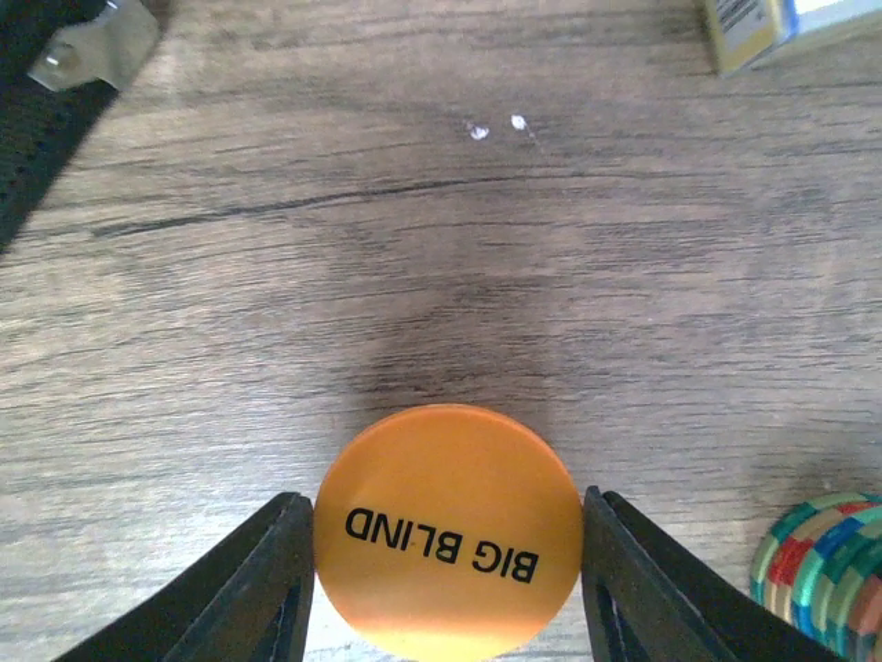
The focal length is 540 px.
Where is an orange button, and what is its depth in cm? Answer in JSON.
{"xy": [448, 509], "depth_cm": 9.1}
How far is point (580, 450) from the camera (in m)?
0.114
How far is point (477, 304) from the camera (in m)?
0.111
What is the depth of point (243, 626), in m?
0.063
